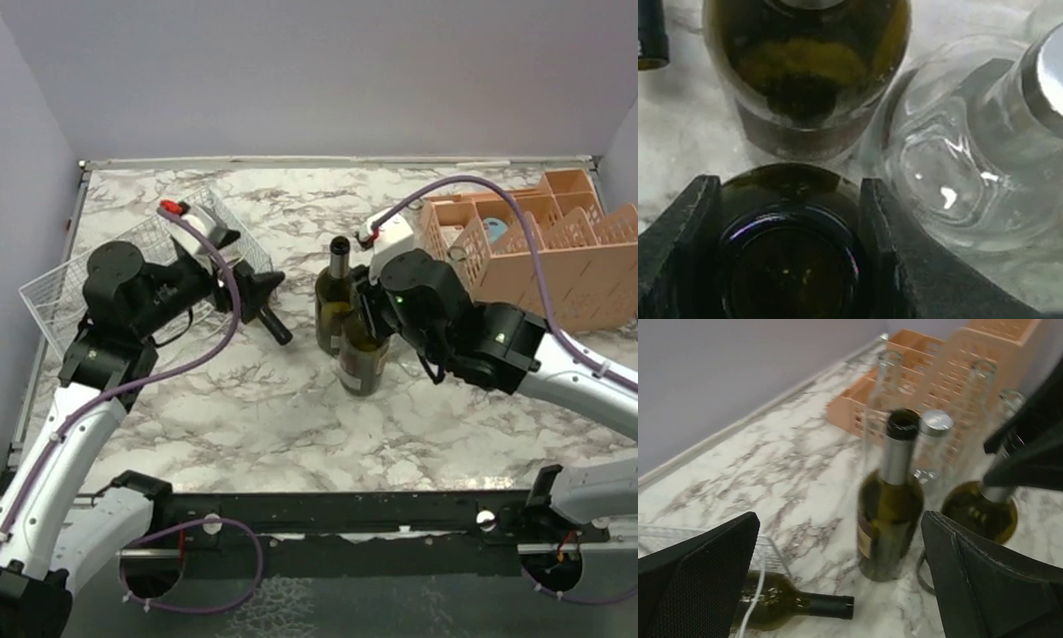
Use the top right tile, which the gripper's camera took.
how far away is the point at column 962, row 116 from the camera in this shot 264 millimeters
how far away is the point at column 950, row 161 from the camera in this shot 274 millimeters
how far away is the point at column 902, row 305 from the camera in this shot 85 millimeters
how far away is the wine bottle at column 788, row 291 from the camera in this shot 117 millimeters
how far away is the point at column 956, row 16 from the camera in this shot 437 millimeters
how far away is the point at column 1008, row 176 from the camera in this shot 259 millimeters
